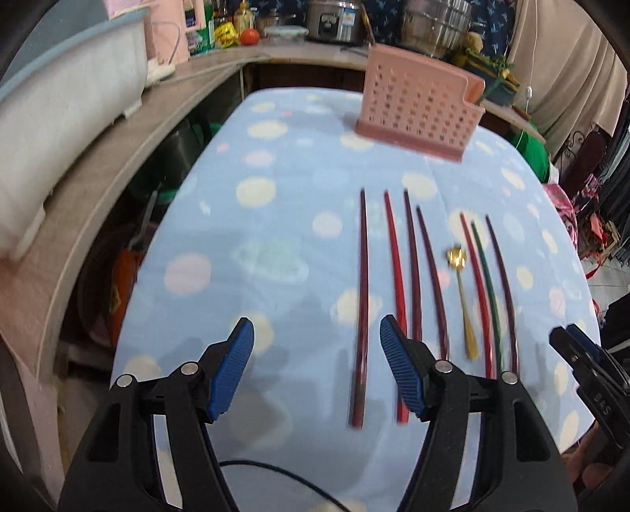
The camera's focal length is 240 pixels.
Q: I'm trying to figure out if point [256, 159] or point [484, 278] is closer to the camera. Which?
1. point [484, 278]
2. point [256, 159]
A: 1
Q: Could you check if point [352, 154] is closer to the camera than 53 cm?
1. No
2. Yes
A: 2
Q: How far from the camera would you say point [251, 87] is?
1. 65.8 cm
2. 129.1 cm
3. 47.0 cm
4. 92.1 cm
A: 1
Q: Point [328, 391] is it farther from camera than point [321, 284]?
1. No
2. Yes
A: 1
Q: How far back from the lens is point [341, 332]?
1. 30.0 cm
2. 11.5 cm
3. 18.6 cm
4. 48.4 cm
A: 3
